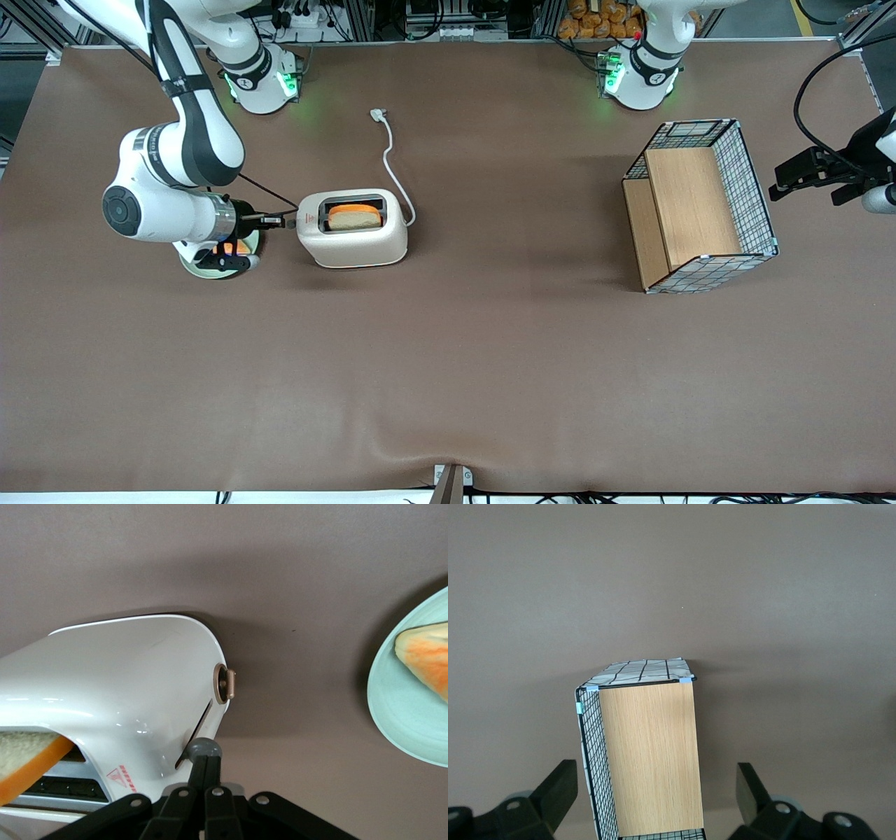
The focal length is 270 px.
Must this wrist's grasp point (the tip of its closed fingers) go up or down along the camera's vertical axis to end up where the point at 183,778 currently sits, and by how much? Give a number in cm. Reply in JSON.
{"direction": "down", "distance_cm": 1.9}

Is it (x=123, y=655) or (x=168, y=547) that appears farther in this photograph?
(x=168, y=547)

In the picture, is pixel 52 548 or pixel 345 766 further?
pixel 345 766

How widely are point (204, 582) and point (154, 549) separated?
0.183 feet

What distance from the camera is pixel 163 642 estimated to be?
220 mm

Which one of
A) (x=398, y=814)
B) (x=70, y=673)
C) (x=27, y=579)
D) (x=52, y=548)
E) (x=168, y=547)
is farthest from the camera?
(x=398, y=814)

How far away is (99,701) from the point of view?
0.516 ft

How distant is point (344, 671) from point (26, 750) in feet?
0.901

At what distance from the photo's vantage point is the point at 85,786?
21.4 centimetres

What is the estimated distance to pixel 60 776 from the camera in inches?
7.80

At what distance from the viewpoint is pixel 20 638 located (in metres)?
0.352

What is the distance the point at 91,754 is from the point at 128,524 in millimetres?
209

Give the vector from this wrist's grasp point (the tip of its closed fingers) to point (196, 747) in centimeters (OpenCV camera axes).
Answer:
(-1.0, -0.4, 2.2)

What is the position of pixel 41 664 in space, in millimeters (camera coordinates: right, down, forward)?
(-143, -6, 206)

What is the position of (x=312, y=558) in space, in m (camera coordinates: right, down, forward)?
(0.074, -0.099, 0.231)

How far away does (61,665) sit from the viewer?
19.8 cm

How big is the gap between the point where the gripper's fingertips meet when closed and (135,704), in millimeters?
57

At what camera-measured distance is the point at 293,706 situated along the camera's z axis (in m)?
0.308

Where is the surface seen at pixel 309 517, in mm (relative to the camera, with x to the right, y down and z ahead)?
(67, -126, 218)

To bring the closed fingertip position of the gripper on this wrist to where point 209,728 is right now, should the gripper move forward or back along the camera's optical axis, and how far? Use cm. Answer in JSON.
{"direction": "forward", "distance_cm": 7.5}

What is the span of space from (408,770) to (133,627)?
34.6 cm

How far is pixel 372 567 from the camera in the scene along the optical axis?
224 mm

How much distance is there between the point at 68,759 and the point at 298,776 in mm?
278

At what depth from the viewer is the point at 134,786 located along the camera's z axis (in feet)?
0.569

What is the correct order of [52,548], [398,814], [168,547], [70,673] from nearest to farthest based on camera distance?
1. [70,673]
2. [168,547]
3. [52,548]
4. [398,814]

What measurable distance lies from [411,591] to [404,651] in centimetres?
5.1

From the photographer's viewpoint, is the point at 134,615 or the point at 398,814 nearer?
the point at 134,615
